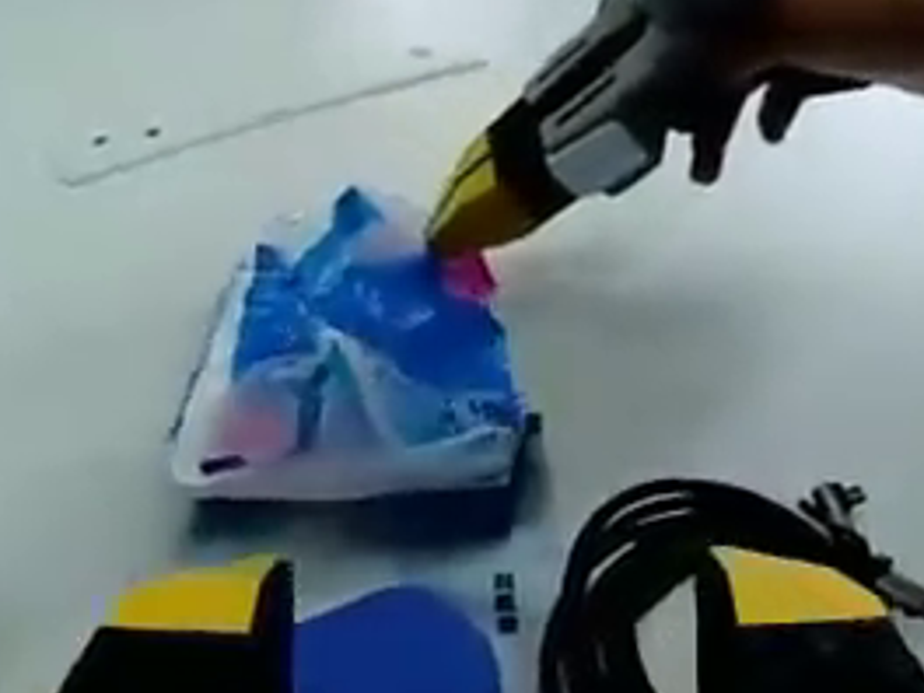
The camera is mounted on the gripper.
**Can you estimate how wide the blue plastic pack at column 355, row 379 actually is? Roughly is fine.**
99 millimetres.

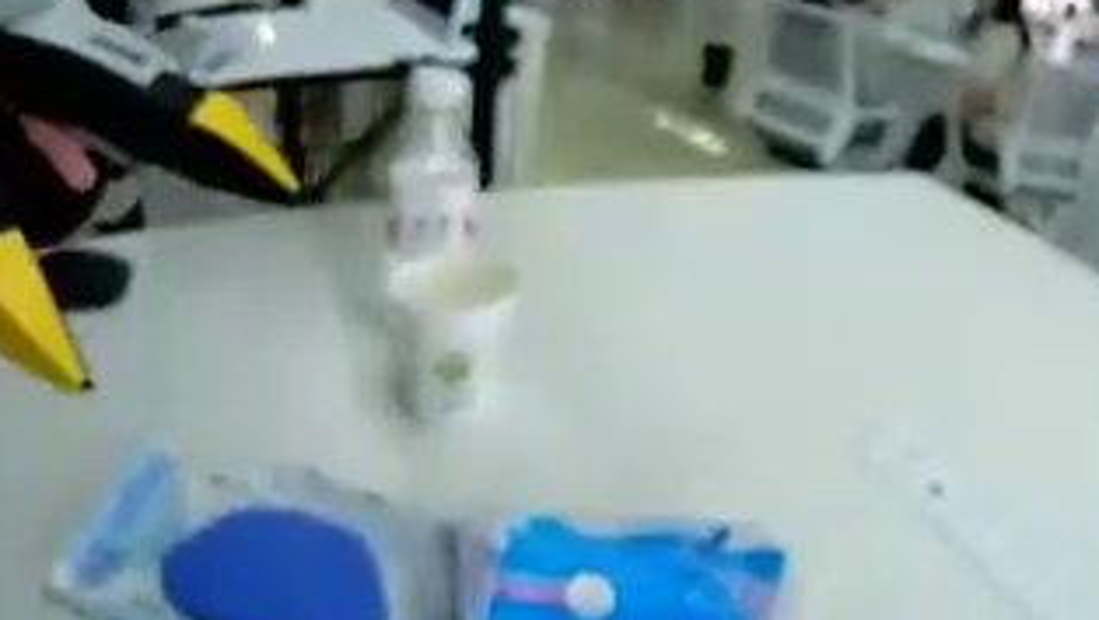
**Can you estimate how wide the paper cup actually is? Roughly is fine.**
54 millimetres.

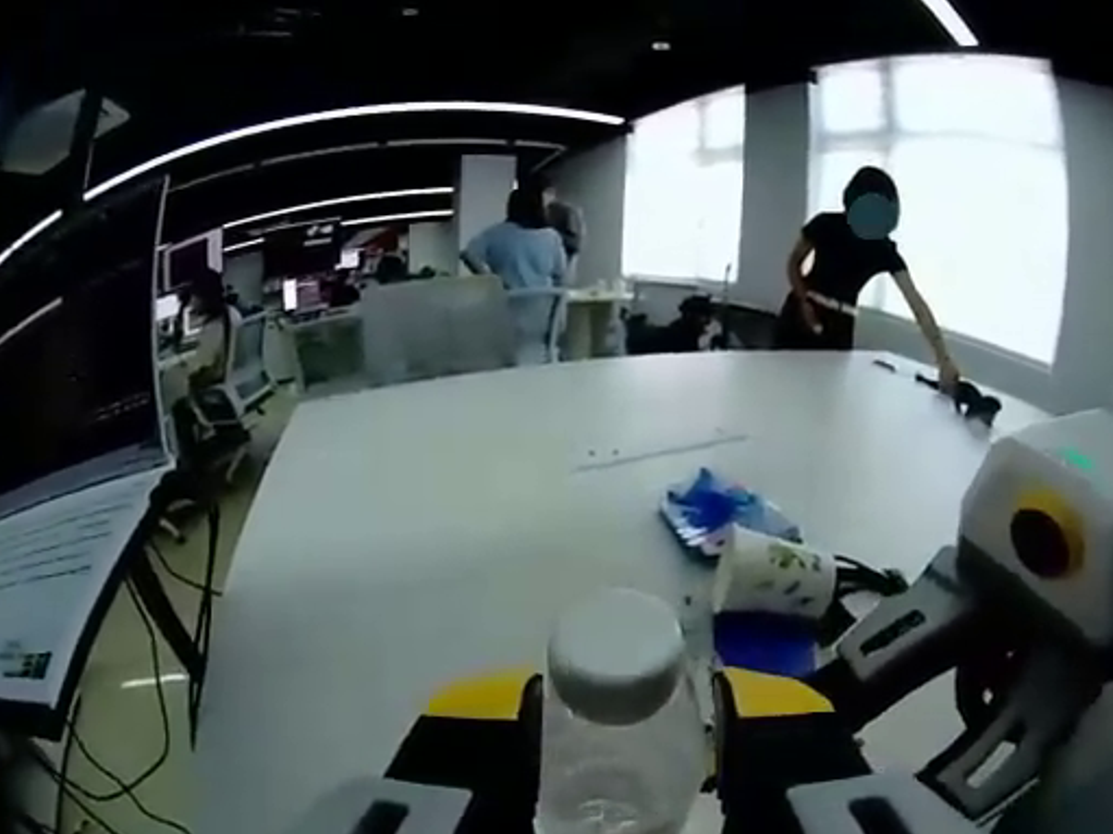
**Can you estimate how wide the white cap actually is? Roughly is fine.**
30 millimetres.

